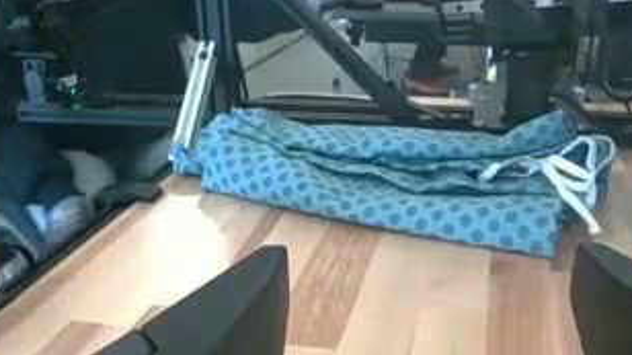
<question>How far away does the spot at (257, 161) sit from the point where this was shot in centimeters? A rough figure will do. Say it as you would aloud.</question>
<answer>Sixty-two centimetres</answer>
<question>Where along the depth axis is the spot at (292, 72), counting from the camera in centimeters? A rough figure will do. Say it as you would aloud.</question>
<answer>Eighty-five centimetres</answer>
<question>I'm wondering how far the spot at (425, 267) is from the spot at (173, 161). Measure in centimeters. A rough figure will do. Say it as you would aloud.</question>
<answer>Thirty-two centimetres</answer>
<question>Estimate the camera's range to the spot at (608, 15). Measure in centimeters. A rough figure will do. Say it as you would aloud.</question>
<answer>Fifty-five centimetres</answer>
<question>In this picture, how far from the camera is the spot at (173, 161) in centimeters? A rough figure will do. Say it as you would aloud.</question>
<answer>Seventy centimetres</answer>
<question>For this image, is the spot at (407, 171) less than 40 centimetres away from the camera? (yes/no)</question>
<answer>No</answer>
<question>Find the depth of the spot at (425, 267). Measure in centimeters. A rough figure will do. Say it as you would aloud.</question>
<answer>Forty-nine centimetres</answer>
